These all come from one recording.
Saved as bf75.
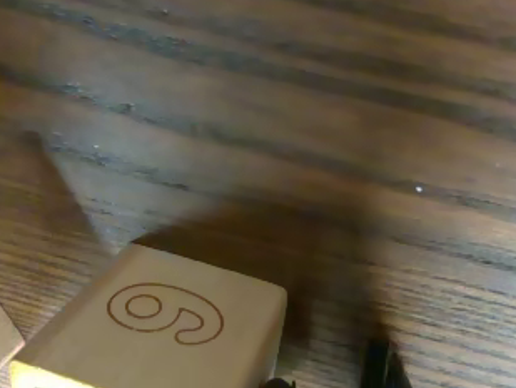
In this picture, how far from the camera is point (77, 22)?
8.3 centimeters
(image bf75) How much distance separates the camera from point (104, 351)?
7.9 centimeters
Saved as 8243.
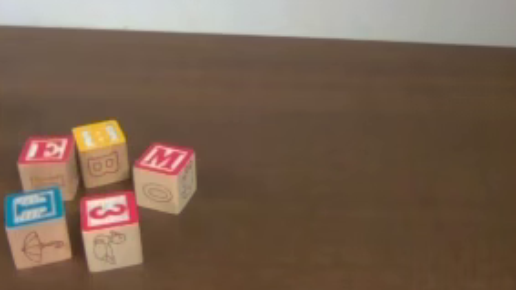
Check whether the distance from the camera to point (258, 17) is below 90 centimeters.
yep
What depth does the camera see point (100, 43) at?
60.2 centimeters
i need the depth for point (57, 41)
60.4 centimeters
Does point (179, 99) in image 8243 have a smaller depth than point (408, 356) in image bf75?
nope
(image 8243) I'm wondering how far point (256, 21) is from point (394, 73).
15.8 centimeters
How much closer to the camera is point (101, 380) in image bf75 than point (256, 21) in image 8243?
54.2 centimeters
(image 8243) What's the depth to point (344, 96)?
52.0 centimeters
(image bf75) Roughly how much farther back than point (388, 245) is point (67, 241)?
2.1 centimeters
